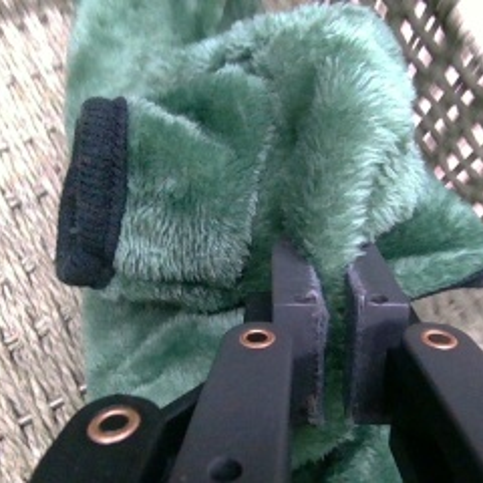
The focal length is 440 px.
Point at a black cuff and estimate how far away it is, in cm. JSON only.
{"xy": [93, 190], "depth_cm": 9.8}
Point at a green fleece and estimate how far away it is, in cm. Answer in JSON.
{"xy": [258, 172], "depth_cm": 10.4}
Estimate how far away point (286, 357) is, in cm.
6.7
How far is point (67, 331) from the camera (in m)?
0.162
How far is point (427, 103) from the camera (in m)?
0.170
